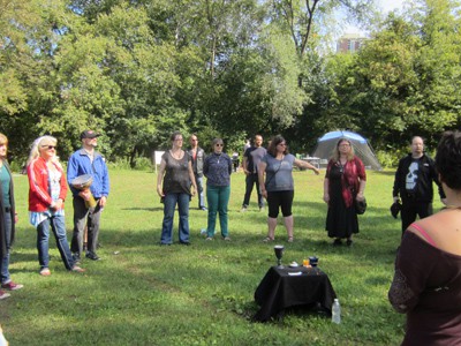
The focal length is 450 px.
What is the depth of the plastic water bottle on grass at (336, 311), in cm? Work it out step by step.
Opposite edges: (336, 298), (336, 324)
True size ≈ 25.3 cm
Size in pixels = 324 − 298 = 26 px
Depth = focal length × true size / size in pixels = 450 × 25.3 / 26 = 437.9 cm
